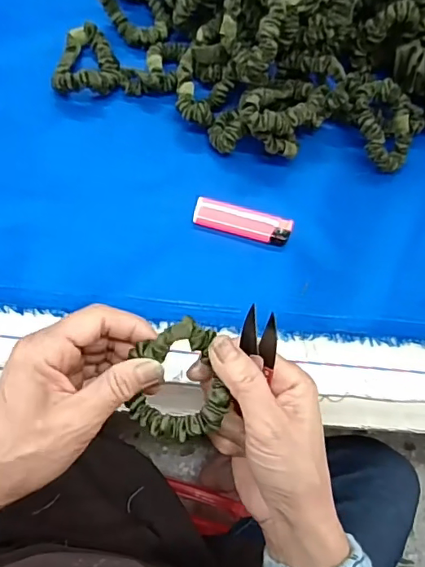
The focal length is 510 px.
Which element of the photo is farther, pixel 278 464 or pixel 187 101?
pixel 187 101

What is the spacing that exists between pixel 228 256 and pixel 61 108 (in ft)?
0.650

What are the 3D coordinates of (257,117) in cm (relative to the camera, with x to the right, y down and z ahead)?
(3.6, -12.7, 43.1)

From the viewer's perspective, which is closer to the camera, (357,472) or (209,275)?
(209,275)

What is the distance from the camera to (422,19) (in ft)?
1.596

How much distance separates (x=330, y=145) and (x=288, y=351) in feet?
0.654

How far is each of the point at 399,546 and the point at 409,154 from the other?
1.371 feet

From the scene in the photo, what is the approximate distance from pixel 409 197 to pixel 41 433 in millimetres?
377

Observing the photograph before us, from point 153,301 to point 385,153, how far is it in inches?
9.38

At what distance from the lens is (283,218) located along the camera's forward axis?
0.447 meters

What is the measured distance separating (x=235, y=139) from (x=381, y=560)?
1.525 ft

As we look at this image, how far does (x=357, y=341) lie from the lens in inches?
16.11

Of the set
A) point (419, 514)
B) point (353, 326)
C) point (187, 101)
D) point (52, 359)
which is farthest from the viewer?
point (419, 514)

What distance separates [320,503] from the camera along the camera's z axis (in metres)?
0.271

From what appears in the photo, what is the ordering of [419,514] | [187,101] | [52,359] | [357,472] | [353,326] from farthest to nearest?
1. [419,514]
2. [357,472]
3. [187,101]
4. [353,326]
5. [52,359]

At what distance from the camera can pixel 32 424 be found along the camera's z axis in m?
0.250

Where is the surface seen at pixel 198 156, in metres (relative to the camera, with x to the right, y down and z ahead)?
(-0.013, -0.107, 0.472)

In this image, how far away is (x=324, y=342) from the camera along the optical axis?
0.406m

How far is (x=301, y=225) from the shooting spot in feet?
1.468

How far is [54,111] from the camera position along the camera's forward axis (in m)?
0.475

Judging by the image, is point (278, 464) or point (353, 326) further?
point (353, 326)

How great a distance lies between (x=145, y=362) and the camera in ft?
0.915

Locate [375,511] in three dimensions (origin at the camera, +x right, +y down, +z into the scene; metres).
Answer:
(0.187, 0.260, 0.548)
